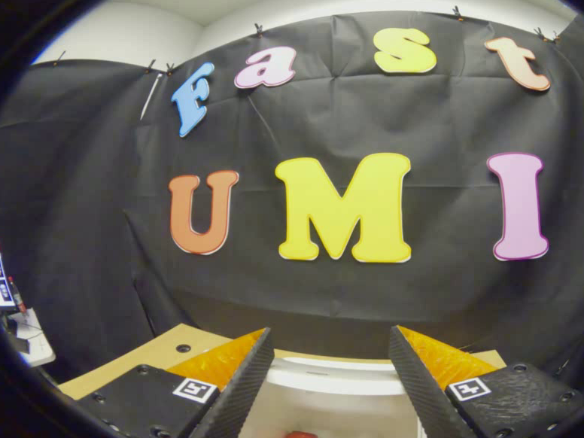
From this vantage point, how far off is the point at column 379, row 155? Report lengths in centimetres. A rough figure will do. Reply in plain English.
Roughly 53 centimeters from the viewpoint.
What is the depth value of the point at column 384, row 70? Report lengths in centimetres. A rough figure will do. Reply in plain English.
Close to 53 centimeters.
Give the depth of the point at column 335, row 220 relative to the camera. Report lengths in centimetres. A rough figure will do. Reply in plain English.
59 centimeters from the camera.
How far is the point at column 384, row 70 to the point at column 387, row 176? Report lengths in centimetres. A rough figure will do. Reply in plain English.
Just about 38 centimeters.
